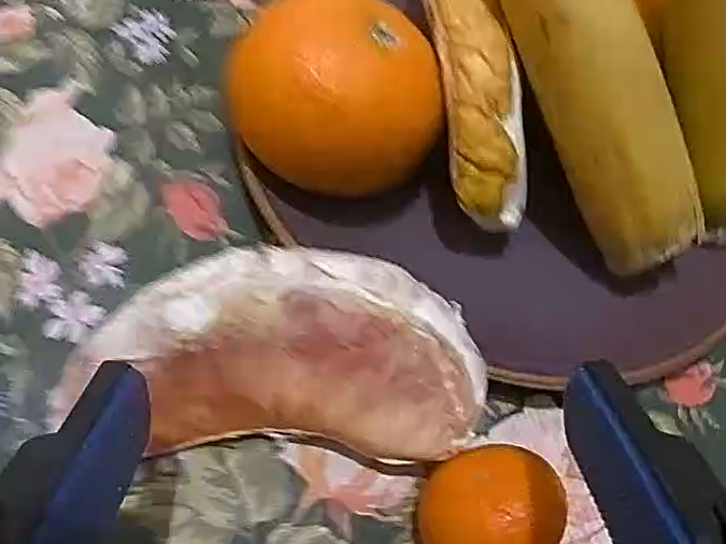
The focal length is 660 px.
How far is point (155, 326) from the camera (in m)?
0.14
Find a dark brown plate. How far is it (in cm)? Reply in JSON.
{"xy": [540, 302], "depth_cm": 18.6}
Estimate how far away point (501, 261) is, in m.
0.19
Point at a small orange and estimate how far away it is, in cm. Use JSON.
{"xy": [493, 511], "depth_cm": 12.6}
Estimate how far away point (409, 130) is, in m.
0.17
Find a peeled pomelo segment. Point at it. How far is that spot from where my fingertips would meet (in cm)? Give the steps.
Where the fingertips would meet: at (358, 370), depth ≈ 13.1 cm
Peeled pomelo segment: at (337, 346), depth ≈ 14.2 cm
Forward = object depth - fingertip depth = 14.2 - 13.1 = 1.1 cm
Right of the fingertips ≈ -0.5 cm
Down from the fingertips ≈ -0.2 cm
Straight-line distance = √(forward² + right² + down²) = √(1.1² + (-0.5)² + (-0.2)²) = 1.2 cm
